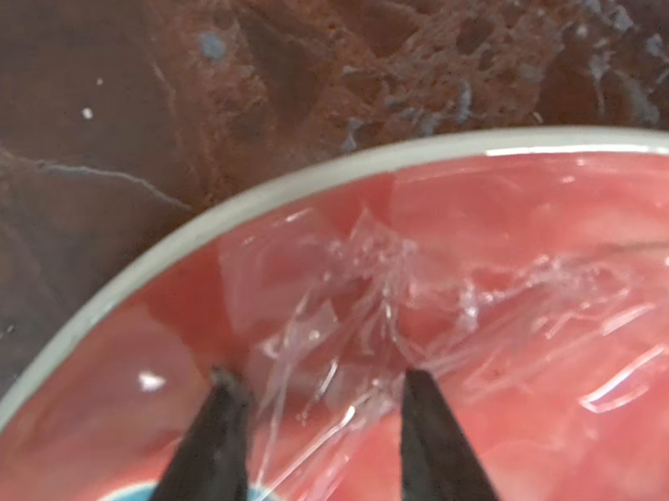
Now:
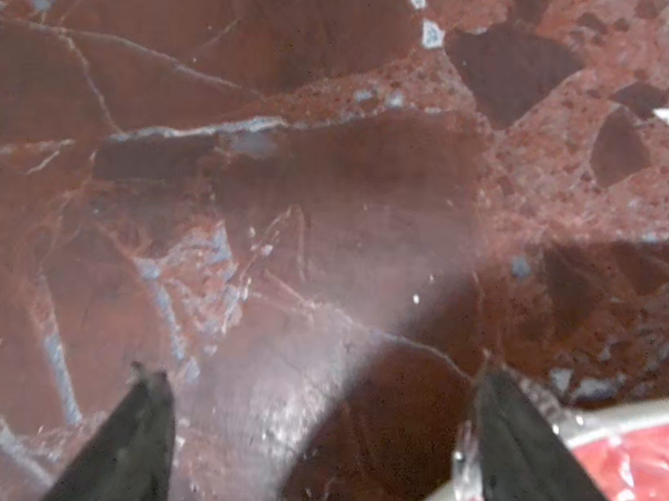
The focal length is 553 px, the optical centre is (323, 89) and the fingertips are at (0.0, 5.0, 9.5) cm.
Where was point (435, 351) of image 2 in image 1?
[128, 177]
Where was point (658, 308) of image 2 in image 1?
[409, 71]
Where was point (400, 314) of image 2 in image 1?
[71, 137]
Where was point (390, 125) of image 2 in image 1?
out of view
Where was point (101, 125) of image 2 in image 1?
out of view
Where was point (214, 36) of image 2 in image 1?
out of view
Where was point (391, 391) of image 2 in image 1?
[84, 237]
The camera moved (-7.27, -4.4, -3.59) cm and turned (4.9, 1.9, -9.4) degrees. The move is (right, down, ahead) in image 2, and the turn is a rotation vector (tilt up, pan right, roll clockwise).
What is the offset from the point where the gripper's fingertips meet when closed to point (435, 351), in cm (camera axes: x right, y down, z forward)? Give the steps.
Same point in image 1: (128, 177)
Lens distortion: small
Corrected for the turn = (128, 177) rotated by (-4.9, -1.9, 9.4) degrees = (88, 192)
Disparity in x = 88 − 435 = -347 px
Pixels from centre = 88 − 323 = -235 px
Depth = (focal length × move right − pixels from centre × move ahead) / disparity = (553 × (-7.27) − (-235) × (-3.59)) / (-347) = (-4020.31 − 843.65) / (-347) = -4863.96 / (-347) = 14.0 cm
Right of the camera ≈ 2.8 cm
Down from the camera ≈ 6.2 cm
From the fingertips = (right, down, depth) − fingertips = (2.8, 6.2, 14.0) − (0.0, 5.0, 9.5) = (2.8, 1.2, 4.5) cm
Would closing now pinch that exact spot? no
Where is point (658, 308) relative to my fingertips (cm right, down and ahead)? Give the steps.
Same point in image 1: (409, 71)
Lens distortion: small
Corrected for the turn = (409, 71) rotated by (-4.9, -1.9, 9.4) degrees = (388, 131)
Disparity in x = 388 − 658 = -270 px
Pixels from centre = 388 − 323 = 65 px
Depth = (focal length × move right − pixels from centre × move ahead) / disparity = (553 × (-7.27) − 65 × (-3.59)) / (-270) = (-4020.31 − (-233.35)) / (-270) = -3786.96 / (-270) = 14.0 cm
Right of the camera ≈ 8.5 cm
Down from the camera ≈ 5.2 cm
From the fingertips = (right, down, depth) − fingertips = (8.5, 5.2, 14.0) − (0.0, 5.0, 9.5) = (8.5, 0.2, 4.5) cm
Would closing now pinch that exact spot? no
